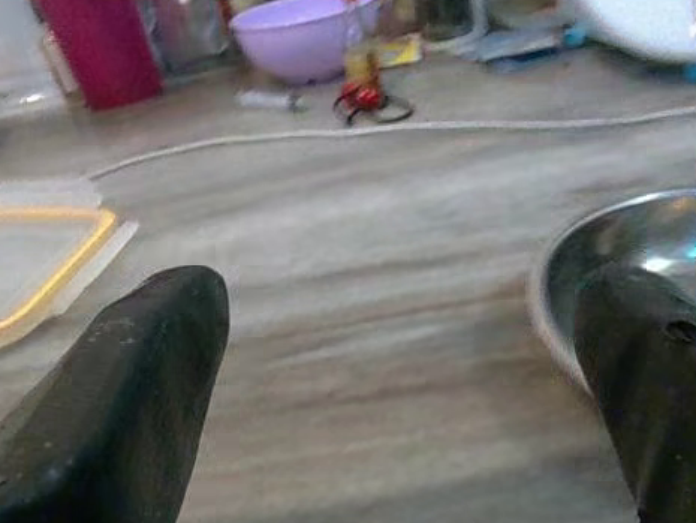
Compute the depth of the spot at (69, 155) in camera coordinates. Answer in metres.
0.506 m.

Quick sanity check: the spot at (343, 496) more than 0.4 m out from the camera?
No.

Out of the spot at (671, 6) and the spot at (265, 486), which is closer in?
The spot at (265, 486).

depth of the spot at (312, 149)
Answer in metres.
0.421 m.

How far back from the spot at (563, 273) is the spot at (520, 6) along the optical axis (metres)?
0.360 m.

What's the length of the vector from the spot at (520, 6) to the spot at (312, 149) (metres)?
0.300 m.

